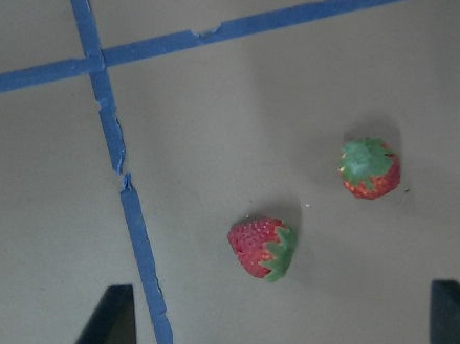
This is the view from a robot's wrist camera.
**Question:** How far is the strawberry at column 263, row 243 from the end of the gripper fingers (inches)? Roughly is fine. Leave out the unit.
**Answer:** 3

